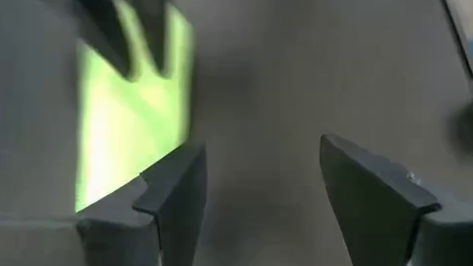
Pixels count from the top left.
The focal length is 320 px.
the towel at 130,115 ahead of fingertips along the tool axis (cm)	9.0
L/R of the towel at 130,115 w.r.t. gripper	left
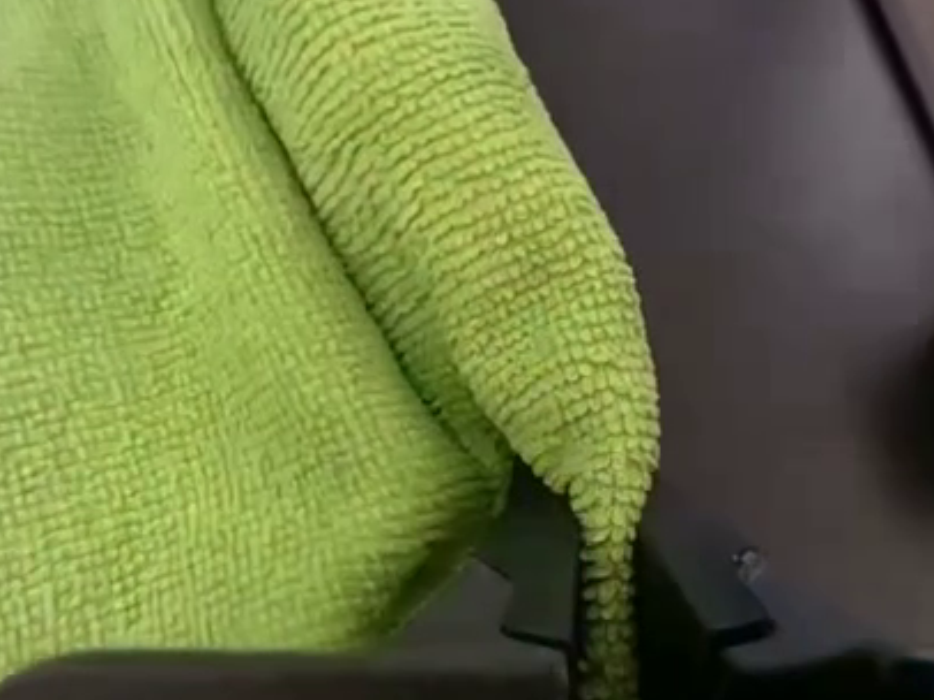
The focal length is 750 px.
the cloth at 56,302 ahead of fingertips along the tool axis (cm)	0.7
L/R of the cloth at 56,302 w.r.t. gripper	left
